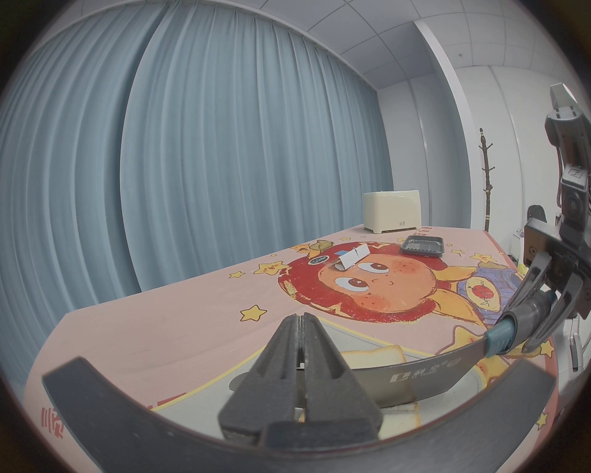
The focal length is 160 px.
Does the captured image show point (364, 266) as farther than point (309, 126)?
No

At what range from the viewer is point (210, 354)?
13.0 cm

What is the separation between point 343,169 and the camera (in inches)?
57.81

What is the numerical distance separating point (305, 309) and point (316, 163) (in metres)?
1.267

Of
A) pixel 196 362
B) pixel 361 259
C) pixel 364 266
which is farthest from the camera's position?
pixel 361 259

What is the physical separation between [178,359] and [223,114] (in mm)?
1101

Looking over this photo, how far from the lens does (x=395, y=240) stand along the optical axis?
18.01 inches

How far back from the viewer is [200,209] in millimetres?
754

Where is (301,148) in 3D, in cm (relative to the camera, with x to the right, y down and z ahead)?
(4.7, -67.5, 113.6)

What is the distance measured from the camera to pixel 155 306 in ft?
0.695

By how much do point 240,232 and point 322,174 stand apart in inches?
32.92

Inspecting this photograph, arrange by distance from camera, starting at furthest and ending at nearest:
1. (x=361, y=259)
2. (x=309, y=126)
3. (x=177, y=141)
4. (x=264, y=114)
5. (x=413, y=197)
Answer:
(x=309, y=126), (x=264, y=114), (x=177, y=141), (x=413, y=197), (x=361, y=259)

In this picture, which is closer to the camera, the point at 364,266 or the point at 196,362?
the point at 196,362

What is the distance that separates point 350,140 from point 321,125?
0.442 meters

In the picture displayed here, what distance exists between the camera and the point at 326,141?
1304mm

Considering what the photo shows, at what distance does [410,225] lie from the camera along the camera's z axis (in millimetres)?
561

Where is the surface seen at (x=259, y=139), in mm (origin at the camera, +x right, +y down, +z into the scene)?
(-230, -610, 906)

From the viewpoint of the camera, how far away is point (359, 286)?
24.3 centimetres

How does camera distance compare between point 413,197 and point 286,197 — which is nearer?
point 413,197

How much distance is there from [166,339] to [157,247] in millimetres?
701

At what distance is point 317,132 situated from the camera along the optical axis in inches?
47.81

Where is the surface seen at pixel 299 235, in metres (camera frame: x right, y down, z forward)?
(0.027, -0.005, 1.171)

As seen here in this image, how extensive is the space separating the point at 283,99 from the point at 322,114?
471mm
